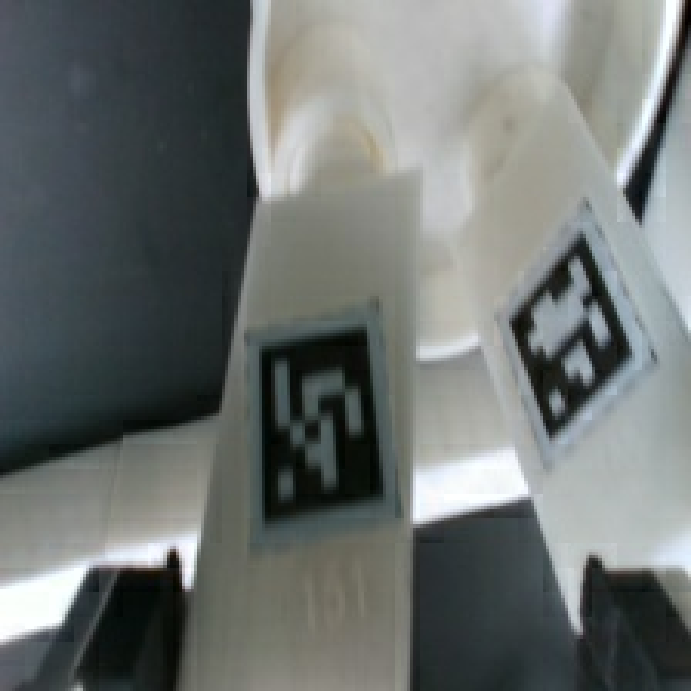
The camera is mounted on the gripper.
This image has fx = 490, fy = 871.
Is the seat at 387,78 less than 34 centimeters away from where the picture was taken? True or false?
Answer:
True.
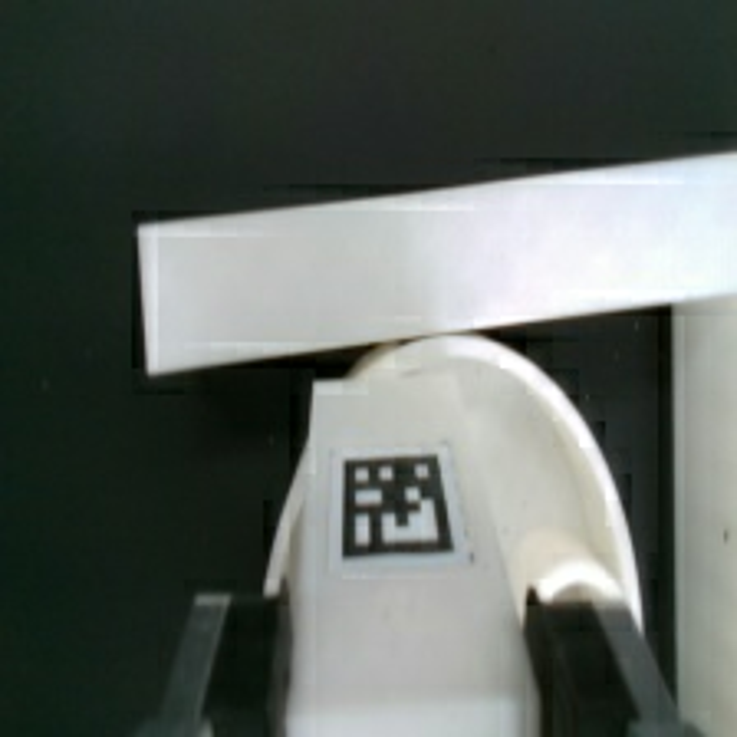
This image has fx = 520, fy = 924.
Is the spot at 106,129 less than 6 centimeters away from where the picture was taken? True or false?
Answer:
False.
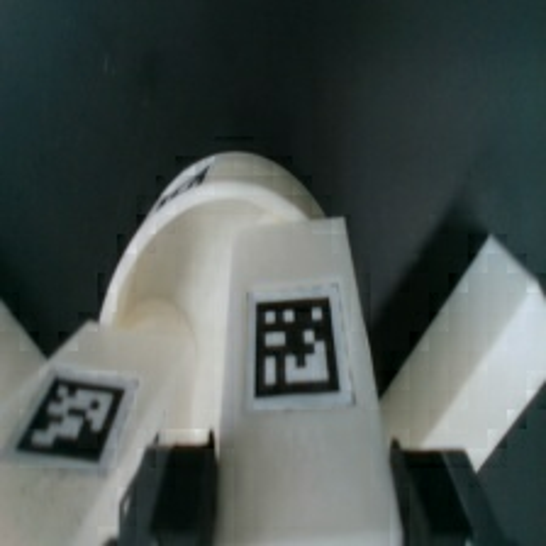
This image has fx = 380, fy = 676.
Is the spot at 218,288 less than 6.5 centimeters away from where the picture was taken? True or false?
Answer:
False.
